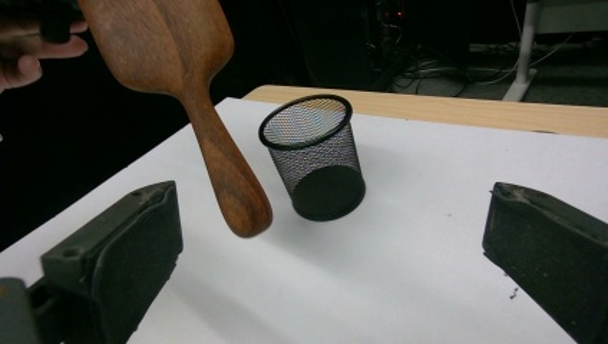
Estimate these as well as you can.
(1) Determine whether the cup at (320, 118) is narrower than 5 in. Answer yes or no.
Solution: Yes.
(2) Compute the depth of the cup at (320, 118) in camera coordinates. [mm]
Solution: Roughly 324 mm.
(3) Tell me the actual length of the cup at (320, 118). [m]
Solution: Roughly 0.128 m.
